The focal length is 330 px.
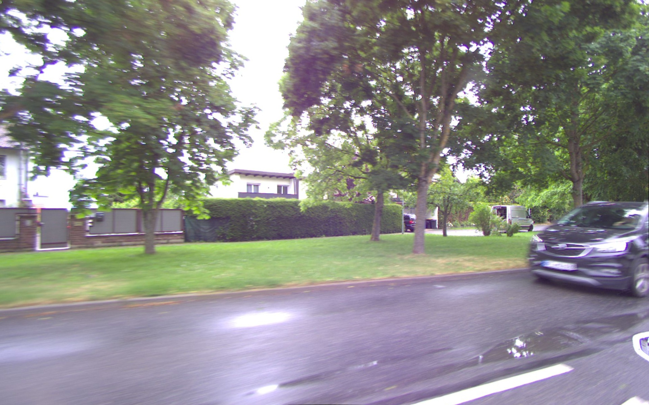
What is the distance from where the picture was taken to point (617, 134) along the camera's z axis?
17.8m

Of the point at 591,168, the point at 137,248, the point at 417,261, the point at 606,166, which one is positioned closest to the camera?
the point at 417,261

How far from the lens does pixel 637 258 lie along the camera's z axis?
5865 mm

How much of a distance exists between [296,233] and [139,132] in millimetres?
14213

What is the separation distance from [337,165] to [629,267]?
1720cm

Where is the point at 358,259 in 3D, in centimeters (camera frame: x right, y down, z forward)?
(84, 138, 872)

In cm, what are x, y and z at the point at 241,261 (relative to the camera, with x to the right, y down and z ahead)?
(-214, 136, 833)

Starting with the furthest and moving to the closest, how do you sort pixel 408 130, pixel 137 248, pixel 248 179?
pixel 248 179 > pixel 137 248 > pixel 408 130

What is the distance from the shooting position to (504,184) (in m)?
16.1

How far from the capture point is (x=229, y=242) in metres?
17.6

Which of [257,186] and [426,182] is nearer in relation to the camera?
[426,182]

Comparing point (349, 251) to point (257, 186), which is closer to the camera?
point (349, 251)

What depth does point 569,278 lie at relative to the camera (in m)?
6.64

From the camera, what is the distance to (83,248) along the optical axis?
1460 cm

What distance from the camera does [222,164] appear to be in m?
14.8

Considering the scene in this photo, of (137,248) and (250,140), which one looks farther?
(137,248)

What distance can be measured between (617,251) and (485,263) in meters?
2.50

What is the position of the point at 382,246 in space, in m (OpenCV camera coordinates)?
(2.14, 1.57, 12.96)

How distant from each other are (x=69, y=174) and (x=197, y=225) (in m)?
7.80

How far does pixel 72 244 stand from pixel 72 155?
6.34 m

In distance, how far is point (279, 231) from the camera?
71.5 feet

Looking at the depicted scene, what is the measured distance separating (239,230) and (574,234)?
17.0 metres

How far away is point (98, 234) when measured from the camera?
53.9 feet
